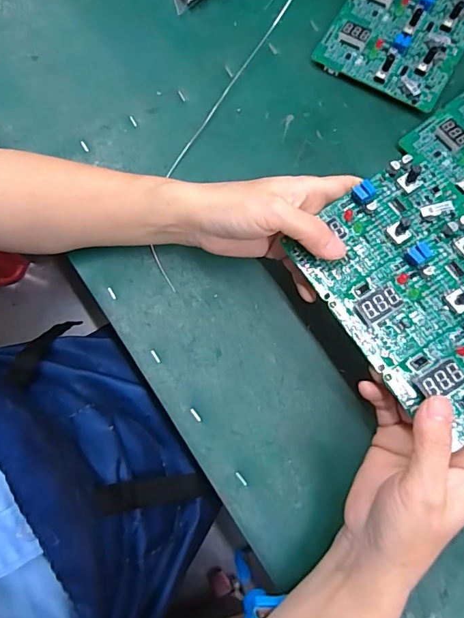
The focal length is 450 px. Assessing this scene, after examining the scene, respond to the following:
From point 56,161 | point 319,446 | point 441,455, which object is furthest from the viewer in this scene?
point 319,446

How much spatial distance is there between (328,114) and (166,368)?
9.58 inches

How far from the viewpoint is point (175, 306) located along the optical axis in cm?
33.4

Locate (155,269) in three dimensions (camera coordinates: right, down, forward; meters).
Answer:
(-0.059, -0.031, 0.336)

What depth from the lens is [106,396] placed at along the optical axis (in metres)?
0.474

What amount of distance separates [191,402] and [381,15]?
0.356 meters

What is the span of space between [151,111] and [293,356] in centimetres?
23.0

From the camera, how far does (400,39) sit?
35.6 cm

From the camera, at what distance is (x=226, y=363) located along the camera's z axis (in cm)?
33.1

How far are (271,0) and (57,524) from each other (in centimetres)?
43.3

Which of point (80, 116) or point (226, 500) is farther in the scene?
point (80, 116)

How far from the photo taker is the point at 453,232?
27.3cm

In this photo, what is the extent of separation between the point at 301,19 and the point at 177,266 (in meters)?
0.250

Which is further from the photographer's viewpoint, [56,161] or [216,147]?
[216,147]

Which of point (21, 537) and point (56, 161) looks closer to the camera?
point (21, 537)

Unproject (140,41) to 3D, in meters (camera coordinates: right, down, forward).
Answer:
(-0.081, -0.237, 0.366)

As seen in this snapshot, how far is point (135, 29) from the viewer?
0.366 metres

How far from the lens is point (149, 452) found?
1.535ft

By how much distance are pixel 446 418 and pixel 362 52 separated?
29.2 centimetres

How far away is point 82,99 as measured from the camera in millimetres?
353

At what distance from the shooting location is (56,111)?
1.142 feet

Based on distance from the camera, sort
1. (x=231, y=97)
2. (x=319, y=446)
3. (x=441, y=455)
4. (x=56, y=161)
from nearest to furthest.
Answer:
(x=441, y=455)
(x=56, y=161)
(x=319, y=446)
(x=231, y=97)

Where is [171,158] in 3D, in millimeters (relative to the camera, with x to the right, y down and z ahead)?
(-50, -123, 349)
